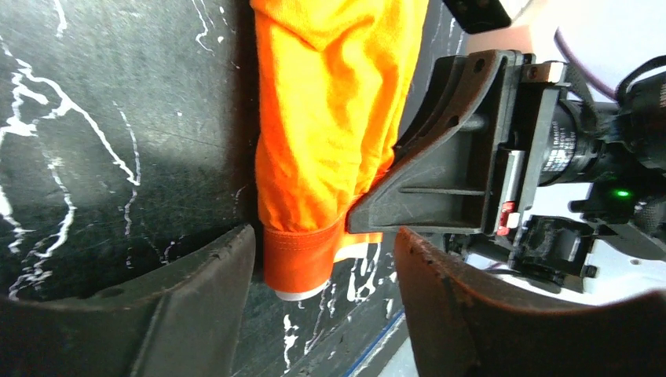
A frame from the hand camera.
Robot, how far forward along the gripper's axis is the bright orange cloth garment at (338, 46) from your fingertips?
42mm.
